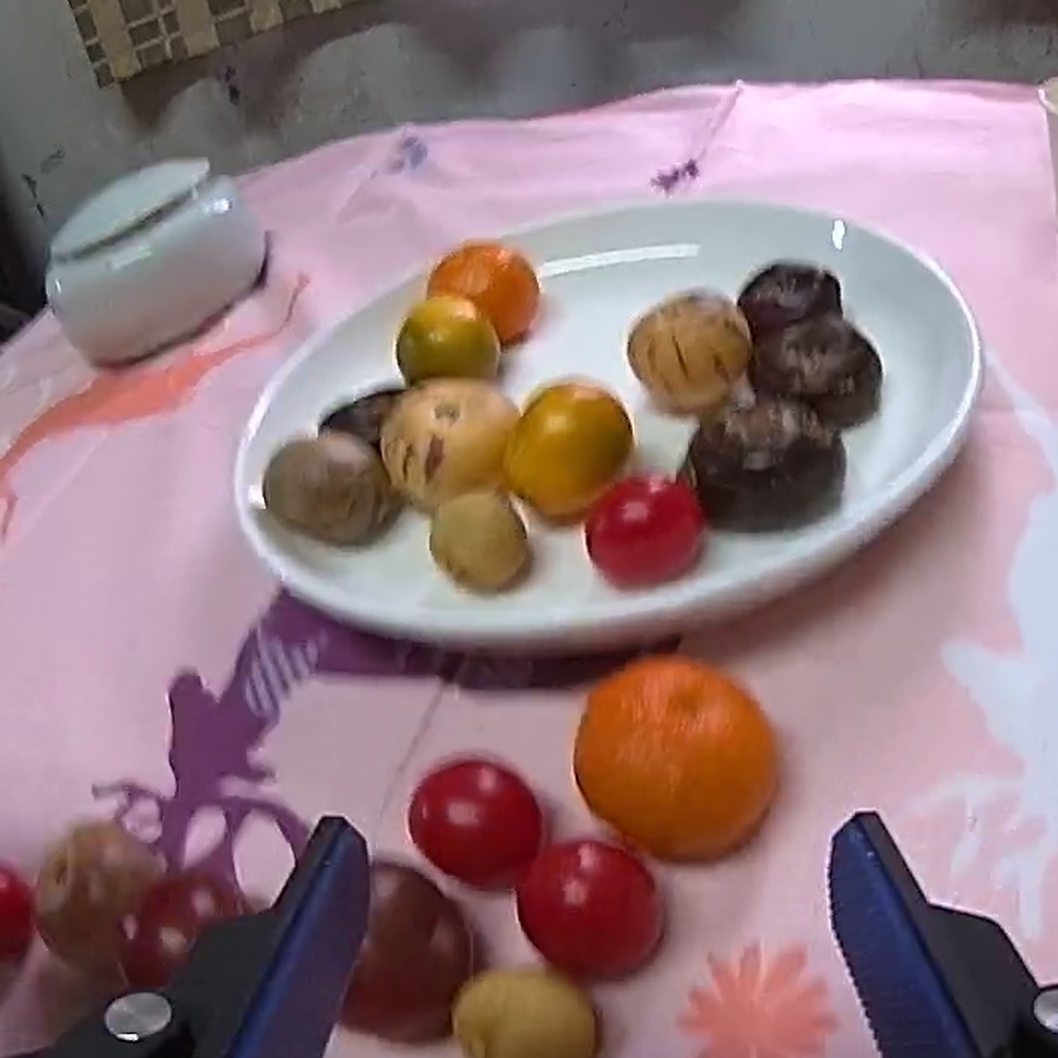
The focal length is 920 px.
Question: Measure the width of the red tomato at [588, 905] from the image.
a: 32 mm b: 134 mm c: 65 mm
Answer: a

Question: camera to the red tomato at [588, 905] distance pls
a: 174 mm b: 270 mm c: 112 mm
Answer: a

Question: How far away does the small tan fruit at [526, 1025] sit from the point where this was shot?
a: 58 mm b: 161 mm c: 96 mm d: 35 mm
Answer: b

Question: dist the orange at [675, 755] to the purple tomato at [408, 945]?
a: 177 mm b: 67 mm c: 109 mm d: 41 mm
Answer: b

